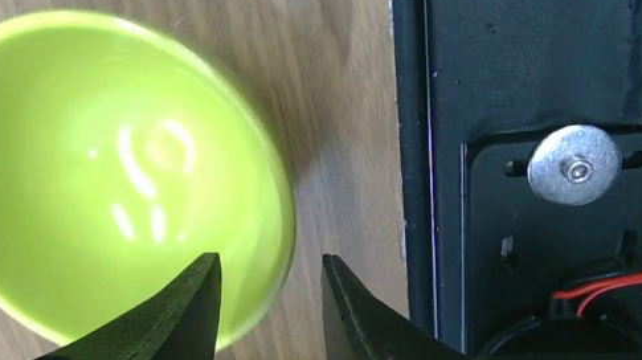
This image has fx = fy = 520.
Identify whether the lime bowl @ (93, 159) is left or right of the gripper in the image. I'm going with left.
Along the line the hand is pointing, how far ahead of the fingertips does the lime bowl lie? About 0.052 m, forward only.
